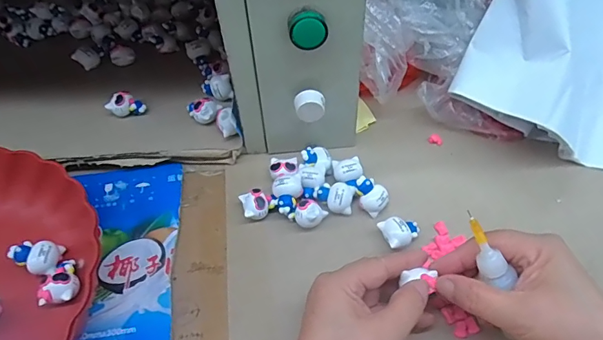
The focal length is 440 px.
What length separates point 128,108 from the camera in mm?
437

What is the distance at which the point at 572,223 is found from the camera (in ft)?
1.224

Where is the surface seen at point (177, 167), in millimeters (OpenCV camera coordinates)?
(-119, -2, 423)

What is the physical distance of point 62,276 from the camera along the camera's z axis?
32.2cm

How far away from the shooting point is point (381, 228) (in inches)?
13.98

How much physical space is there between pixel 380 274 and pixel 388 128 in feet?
0.653

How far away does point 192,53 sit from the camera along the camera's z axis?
49.3 cm

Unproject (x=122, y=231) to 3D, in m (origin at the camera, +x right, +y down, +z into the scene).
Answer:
(-0.154, 0.053, 0.380)

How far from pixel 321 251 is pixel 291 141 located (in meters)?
0.115

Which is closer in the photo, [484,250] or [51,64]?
[484,250]

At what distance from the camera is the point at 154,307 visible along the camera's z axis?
1.095 feet

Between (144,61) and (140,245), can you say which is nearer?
(140,245)

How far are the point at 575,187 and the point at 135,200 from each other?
392mm

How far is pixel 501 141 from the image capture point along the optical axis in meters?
0.434

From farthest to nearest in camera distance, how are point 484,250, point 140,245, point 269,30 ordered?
1. point 140,245
2. point 269,30
3. point 484,250

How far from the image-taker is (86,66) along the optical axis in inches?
19.32

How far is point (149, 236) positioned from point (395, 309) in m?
0.216

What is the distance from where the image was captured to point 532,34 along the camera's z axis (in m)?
0.391

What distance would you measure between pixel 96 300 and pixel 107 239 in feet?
0.183

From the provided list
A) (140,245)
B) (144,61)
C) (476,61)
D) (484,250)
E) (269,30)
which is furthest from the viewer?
(144,61)

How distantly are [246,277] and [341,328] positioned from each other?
11.4 centimetres

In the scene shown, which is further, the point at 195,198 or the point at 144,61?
the point at 144,61

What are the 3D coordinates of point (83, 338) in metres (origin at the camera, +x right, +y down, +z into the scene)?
(-0.157, 0.122, 0.318)
